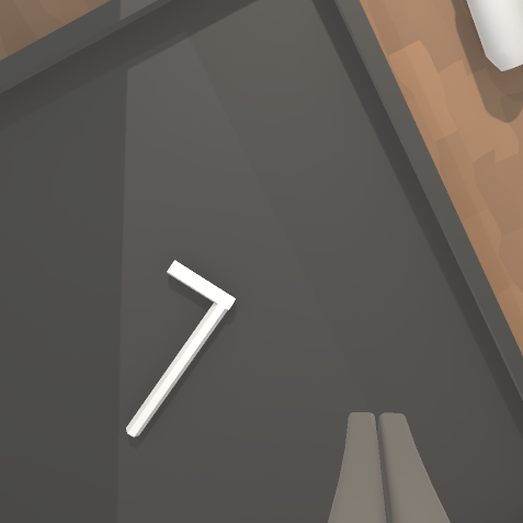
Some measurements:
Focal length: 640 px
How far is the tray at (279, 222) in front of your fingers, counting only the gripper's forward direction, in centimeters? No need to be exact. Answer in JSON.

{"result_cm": 11}

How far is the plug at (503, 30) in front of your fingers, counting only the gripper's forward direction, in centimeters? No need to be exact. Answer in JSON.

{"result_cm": 10}

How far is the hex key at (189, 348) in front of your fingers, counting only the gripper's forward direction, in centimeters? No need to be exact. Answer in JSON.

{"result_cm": 11}

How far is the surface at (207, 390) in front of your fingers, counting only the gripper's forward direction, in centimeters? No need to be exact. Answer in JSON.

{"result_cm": 11}

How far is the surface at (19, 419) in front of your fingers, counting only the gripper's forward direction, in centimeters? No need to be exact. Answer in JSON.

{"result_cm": 11}

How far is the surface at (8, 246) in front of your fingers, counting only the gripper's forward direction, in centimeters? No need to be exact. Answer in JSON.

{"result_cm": 11}

